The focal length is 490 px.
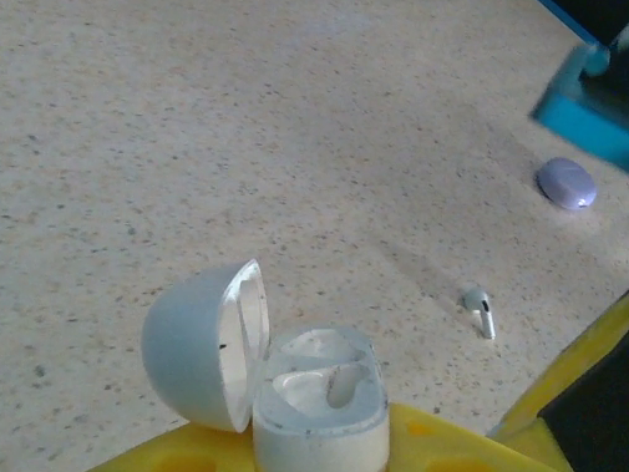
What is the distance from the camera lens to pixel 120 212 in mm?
270

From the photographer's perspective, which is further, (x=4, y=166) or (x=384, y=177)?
(x=384, y=177)

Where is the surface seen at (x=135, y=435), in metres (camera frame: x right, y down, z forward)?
(-0.078, 0.087, 0.207)

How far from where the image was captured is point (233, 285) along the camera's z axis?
74mm

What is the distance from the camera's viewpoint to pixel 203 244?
0.28 meters

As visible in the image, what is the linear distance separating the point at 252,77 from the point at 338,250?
0.534ft

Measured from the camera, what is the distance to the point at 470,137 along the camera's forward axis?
0.42 metres

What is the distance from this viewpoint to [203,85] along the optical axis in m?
0.35

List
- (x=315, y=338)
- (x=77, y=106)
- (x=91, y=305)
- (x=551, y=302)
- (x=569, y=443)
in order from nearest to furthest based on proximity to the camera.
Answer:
(x=315, y=338) < (x=569, y=443) < (x=91, y=305) < (x=77, y=106) < (x=551, y=302)

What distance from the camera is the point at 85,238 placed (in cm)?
25.4

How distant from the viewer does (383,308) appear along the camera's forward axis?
11.34 inches

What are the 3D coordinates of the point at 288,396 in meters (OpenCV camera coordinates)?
(-0.004, 0.023, 0.069)

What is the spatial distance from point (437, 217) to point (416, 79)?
16.8 cm

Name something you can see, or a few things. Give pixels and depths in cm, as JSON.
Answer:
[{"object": "white charging case", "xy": [320, 437], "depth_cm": 6.0}]

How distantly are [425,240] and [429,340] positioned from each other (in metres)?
0.08

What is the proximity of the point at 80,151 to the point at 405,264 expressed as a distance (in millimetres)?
210

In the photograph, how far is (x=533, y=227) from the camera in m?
0.38

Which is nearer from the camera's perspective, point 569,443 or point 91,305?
point 569,443
